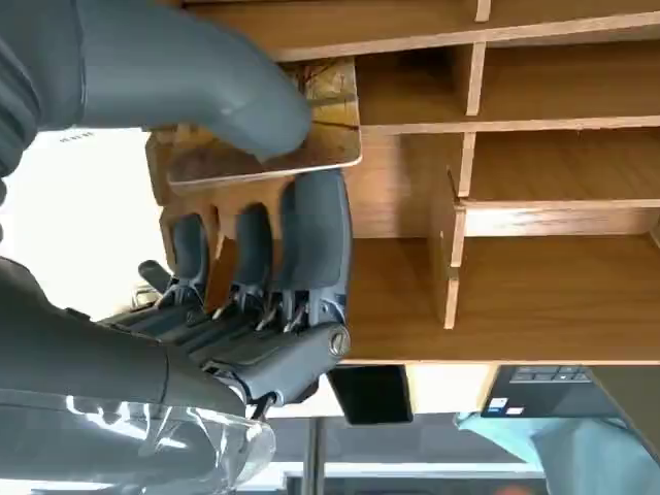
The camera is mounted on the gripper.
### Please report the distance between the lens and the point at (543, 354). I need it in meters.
0.194

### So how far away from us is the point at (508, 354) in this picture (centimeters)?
19.6

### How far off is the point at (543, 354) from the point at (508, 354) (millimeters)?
14

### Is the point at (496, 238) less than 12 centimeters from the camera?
No.

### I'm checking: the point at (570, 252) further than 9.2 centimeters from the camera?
Yes.

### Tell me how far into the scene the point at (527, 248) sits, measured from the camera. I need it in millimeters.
230

